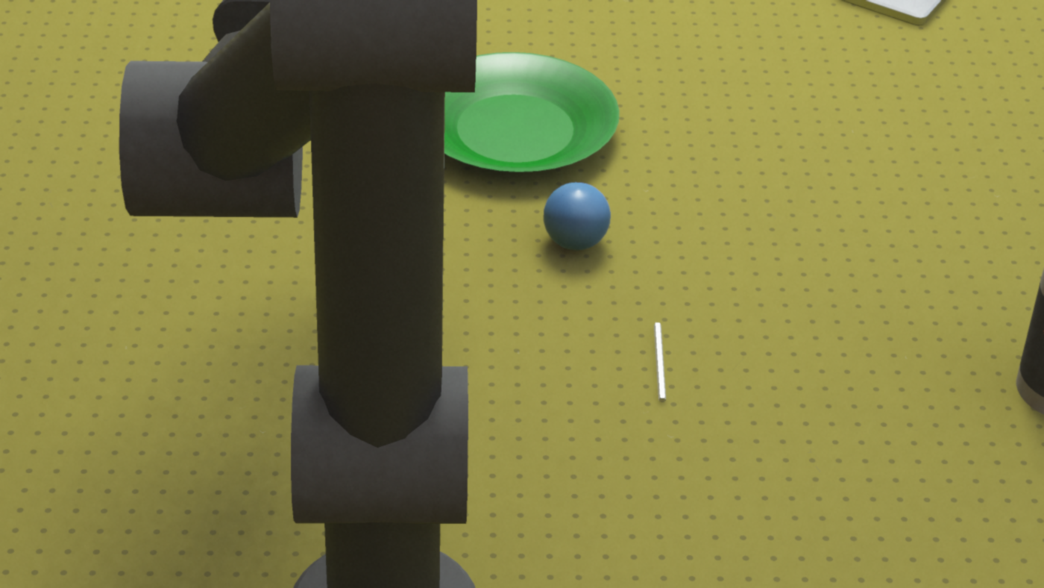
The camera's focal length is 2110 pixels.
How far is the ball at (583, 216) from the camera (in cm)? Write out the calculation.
Real span ≈ 5.1 cm
Endpoints: (543, 216), (610, 216)
Span in the image = 610 - 543 = 67 px
Distance from the camera = focal length * real span / span in the image = 2110 * 5.1 / 67 = 160.6 cm
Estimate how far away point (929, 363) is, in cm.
155.4
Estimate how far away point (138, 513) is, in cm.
141.2
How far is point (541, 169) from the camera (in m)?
1.685
